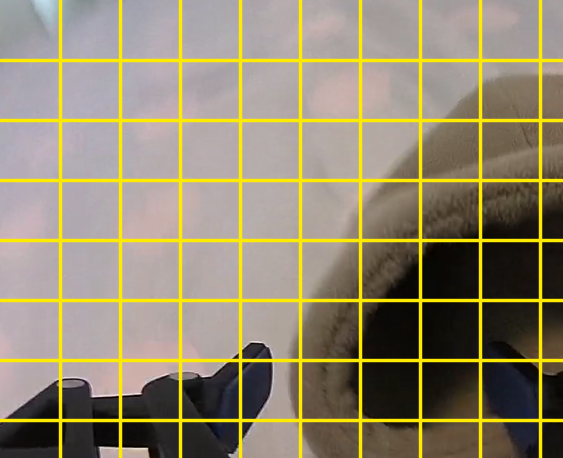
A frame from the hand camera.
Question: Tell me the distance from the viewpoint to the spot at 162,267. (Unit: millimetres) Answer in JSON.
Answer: {"result_mm": 329}

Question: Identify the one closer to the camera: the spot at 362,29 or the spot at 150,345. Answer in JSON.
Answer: {"result": "spot at 150,345"}

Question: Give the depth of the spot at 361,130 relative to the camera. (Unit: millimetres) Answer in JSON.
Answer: {"result_mm": 365}

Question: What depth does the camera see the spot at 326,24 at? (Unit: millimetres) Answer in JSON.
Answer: {"result_mm": 519}

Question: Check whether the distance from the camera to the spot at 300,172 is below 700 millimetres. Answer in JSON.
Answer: {"result": true}

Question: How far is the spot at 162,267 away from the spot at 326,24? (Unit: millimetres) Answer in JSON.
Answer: {"result_mm": 330}

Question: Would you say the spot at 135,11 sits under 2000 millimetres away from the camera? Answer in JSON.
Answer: {"result": true}

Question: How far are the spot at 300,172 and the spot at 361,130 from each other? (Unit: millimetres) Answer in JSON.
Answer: {"result_mm": 57}

